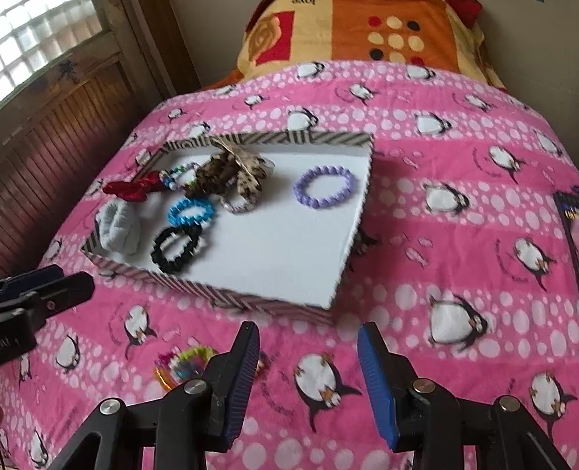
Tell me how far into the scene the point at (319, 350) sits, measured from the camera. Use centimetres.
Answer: I'd estimate 21.6 centimetres.
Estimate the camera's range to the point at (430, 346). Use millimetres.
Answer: It's 196 millimetres away.
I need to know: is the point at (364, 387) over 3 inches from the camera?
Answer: yes
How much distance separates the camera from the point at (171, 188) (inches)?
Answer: It's 14.6 inches away.
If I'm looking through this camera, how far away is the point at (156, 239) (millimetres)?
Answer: Approximately 316 millimetres.
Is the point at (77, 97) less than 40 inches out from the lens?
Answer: yes
